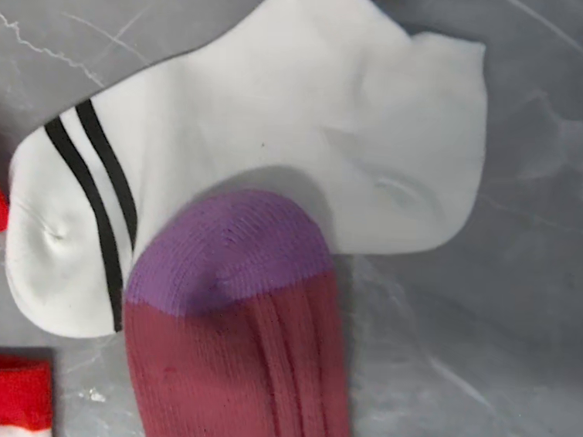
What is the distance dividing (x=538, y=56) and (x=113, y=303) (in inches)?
6.26

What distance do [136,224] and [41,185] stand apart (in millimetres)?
39

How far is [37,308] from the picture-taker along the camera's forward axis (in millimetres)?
175

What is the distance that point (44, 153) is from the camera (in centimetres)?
18.0

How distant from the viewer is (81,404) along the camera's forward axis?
18.2 cm

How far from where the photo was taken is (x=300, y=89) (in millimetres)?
183

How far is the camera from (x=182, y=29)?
0.631 feet

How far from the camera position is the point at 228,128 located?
0.18 metres

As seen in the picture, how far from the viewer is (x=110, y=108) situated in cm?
18.6

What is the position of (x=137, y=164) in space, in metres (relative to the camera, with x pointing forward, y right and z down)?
(0.185, -0.057, -0.019)

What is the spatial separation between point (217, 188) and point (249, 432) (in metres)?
0.08

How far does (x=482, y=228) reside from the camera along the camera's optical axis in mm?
184

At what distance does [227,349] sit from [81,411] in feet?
0.22

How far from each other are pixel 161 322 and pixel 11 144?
97mm

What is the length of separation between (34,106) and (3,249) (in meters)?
0.06

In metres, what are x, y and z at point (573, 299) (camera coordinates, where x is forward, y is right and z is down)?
(0.182, 0.081, 0.023)

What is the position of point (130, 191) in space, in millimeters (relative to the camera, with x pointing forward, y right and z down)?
(185, -60, -10)

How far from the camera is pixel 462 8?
0.623 feet
